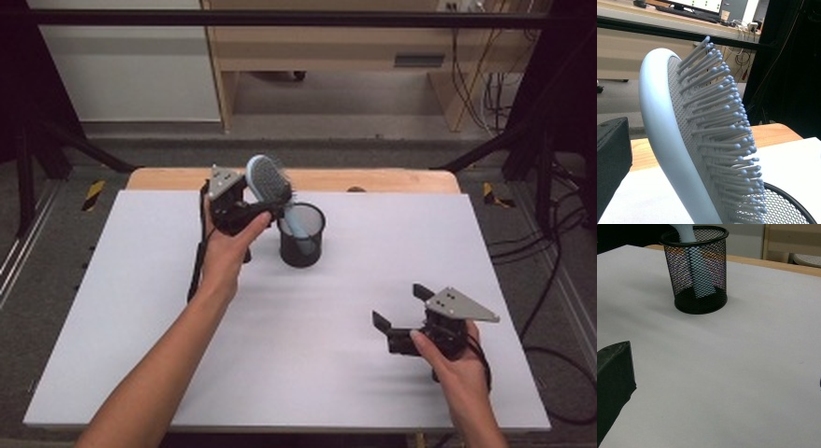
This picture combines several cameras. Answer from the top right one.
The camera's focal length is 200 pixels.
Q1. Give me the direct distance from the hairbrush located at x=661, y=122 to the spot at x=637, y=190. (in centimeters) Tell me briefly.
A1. My estimate is 22.3 cm.

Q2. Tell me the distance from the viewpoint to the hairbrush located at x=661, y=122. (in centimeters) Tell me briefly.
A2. Looks like 7.4 cm.

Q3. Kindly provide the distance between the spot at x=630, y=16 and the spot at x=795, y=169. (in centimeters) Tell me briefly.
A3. I get 106.8 cm.

